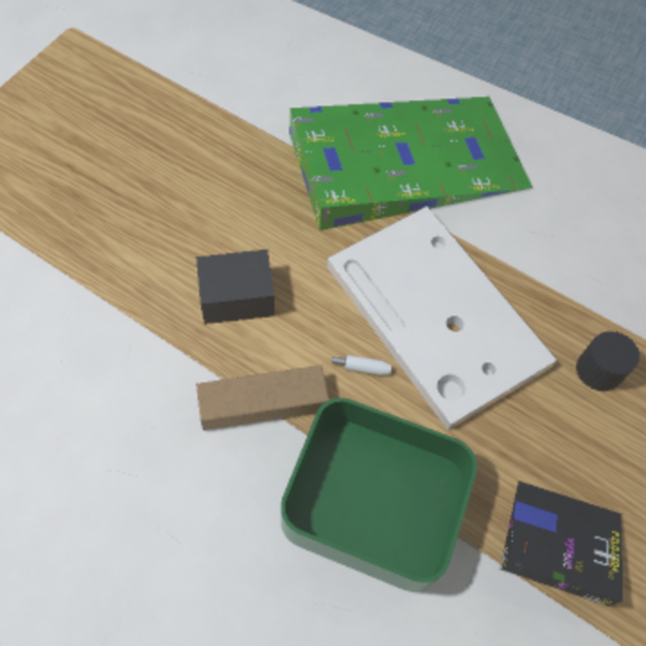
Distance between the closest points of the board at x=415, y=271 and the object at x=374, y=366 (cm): 0.7
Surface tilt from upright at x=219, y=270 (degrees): 90
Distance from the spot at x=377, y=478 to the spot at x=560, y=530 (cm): 12.2
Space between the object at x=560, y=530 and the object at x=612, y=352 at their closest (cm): 8.4
